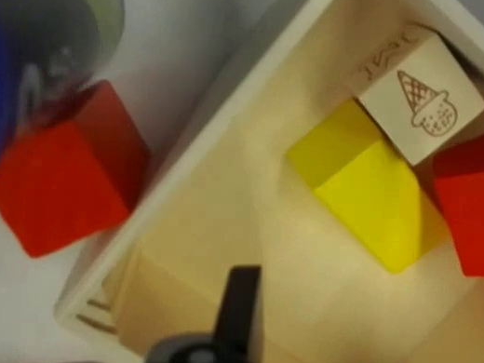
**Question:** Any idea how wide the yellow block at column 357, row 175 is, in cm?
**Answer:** approximately 2.7 cm

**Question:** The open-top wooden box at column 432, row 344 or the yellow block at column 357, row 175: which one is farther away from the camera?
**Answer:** the open-top wooden box

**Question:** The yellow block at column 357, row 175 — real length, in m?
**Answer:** approximately 0.056 m

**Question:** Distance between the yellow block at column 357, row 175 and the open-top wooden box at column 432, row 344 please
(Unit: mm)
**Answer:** approximately 88 mm

